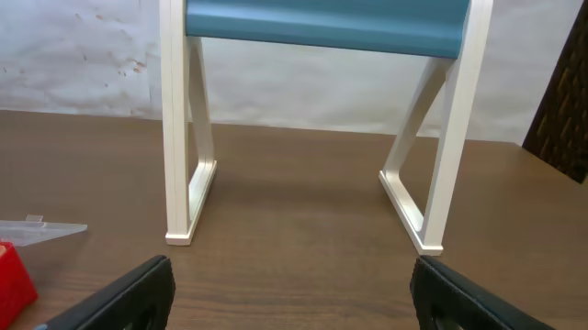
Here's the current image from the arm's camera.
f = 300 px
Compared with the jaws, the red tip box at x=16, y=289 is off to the left.
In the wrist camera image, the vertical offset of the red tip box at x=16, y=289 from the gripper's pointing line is 5 in down.
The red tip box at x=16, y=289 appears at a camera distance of 9 in.
